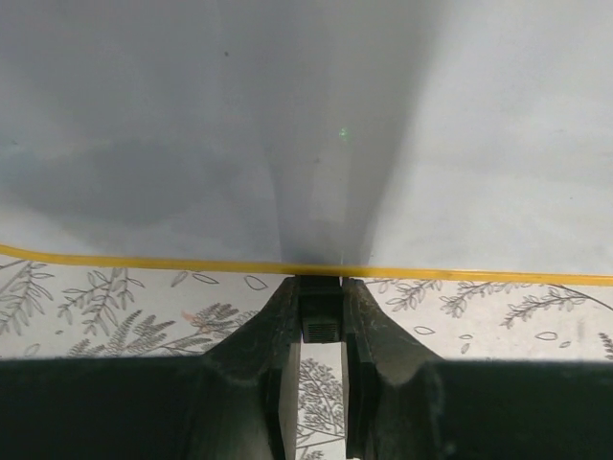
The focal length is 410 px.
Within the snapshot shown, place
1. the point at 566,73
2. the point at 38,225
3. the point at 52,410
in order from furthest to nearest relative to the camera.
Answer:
the point at 38,225
the point at 566,73
the point at 52,410

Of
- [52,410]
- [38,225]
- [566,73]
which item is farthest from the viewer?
[38,225]

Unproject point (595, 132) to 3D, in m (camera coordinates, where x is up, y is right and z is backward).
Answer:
(0.035, 0.103, -0.139)

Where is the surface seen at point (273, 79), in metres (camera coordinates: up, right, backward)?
(0.051, -0.011, -0.140)

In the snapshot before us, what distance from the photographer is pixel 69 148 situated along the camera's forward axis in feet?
0.50

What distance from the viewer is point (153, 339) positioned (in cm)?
17.6

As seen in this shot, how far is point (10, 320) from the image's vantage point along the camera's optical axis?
0.18 m

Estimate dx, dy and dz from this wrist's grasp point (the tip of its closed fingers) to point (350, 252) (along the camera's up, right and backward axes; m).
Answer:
(0.012, 0.009, -0.009)

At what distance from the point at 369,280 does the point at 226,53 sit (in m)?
0.10

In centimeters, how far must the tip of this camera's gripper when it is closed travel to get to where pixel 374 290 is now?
2.4

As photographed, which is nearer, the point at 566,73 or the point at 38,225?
the point at 566,73

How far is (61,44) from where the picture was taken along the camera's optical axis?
14.1 cm

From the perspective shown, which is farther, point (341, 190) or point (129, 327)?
point (129, 327)

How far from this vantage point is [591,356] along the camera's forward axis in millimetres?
164

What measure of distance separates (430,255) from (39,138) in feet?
0.49

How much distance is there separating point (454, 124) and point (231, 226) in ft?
0.29

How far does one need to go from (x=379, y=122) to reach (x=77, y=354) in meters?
0.16

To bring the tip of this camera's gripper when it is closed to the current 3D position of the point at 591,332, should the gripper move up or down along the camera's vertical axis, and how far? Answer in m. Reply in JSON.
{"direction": "down", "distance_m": 0.022}

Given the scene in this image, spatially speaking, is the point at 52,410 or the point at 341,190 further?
the point at 341,190

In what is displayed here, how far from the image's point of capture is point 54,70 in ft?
0.47

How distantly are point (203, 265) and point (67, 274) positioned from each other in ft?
0.18

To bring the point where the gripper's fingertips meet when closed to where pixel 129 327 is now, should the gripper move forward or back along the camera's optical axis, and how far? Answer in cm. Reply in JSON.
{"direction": "forward", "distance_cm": 2.6}

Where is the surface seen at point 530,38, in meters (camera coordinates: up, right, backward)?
(0.063, 0.074, -0.131)

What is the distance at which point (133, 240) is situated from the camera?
16.2 centimetres

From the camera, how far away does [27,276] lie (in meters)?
0.17

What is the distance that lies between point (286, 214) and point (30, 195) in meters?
0.10

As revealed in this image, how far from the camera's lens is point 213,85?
0.14 metres
